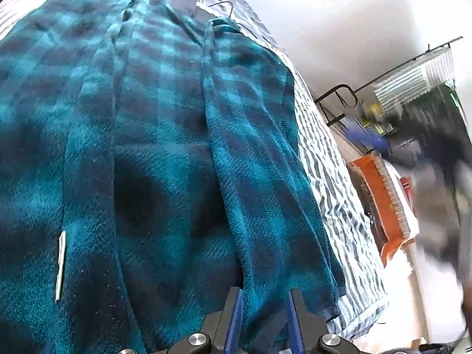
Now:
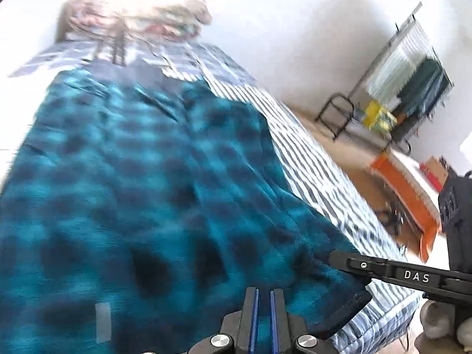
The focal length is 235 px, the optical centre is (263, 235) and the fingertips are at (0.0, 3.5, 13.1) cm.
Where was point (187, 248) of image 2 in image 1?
[189, 181]
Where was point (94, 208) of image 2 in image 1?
[88, 96]
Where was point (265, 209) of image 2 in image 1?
[276, 160]
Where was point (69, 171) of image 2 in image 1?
[70, 53]
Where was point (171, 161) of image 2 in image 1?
[187, 80]
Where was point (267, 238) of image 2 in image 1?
[275, 191]
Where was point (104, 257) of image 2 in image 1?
[85, 161]
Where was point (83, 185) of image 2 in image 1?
[82, 70]
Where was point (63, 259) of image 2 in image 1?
[26, 157]
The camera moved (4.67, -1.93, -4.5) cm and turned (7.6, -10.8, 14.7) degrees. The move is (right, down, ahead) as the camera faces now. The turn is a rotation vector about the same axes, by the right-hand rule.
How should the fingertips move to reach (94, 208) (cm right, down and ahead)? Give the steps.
Match in image 1: (88, 96)
Lens distortion: too large to triangulate
Depth by eye ≈ 17.0 cm
Right of the camera ≈ -15.3 cm
Down from the camera ≈ -2.4 cm
From the fingertips = (right, down, depth) - fingertips = (-15.3, -2.4, 17.0) - (0.0, 3.5, 13.1) = (-15.3, -5.9, 3.9) cm
Is that point where the fingertips would close? no
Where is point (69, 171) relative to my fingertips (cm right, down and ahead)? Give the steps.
Match in image 1: (70, 53)
Lens distortion: too large to triangulate
Depth by eye ≈ 18.1 cm
Right of the camera ≈ -21.0 cm
Down from the camera ≈ -6.9 cm
From the fingertips = (right, down, depth) - fingertips = (-21.0, -6.9, 18.1) - (0.0, 3.5, 13.1) = (-21.0, -10.4, 5.0) cm
Is that point where the fingertips would close? no
